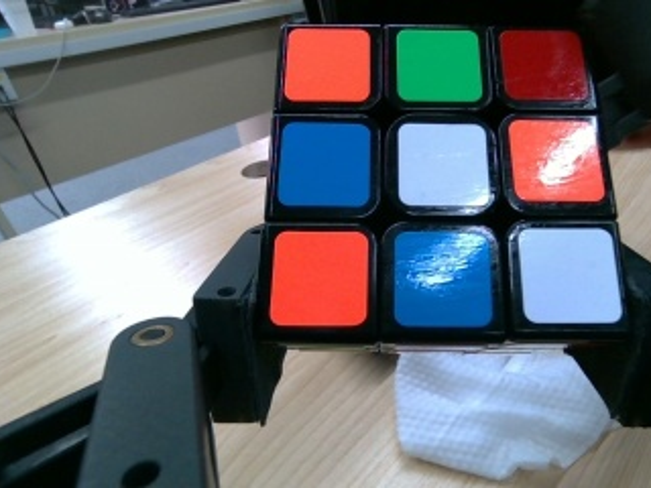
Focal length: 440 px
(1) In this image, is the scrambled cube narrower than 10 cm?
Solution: yes
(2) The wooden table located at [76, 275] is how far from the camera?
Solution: 34.4 cm
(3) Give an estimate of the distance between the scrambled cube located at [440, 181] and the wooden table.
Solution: 36.2 cm
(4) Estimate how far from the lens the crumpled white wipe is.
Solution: 20.7 cm
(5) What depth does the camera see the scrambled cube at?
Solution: 8.2 cm
